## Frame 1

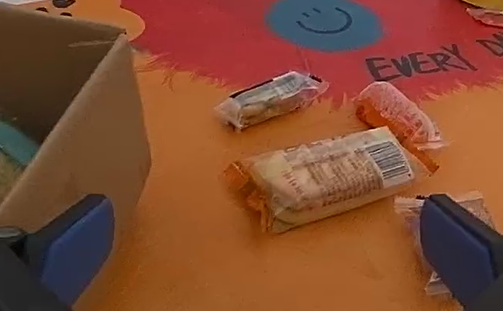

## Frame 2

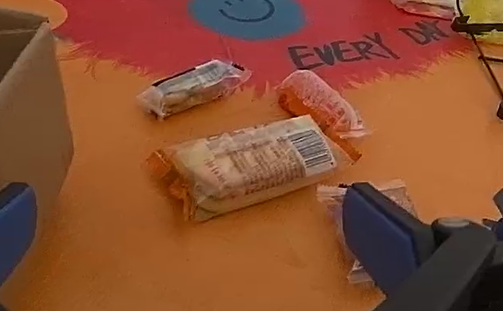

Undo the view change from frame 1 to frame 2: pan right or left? Left.
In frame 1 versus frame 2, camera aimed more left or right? Left.
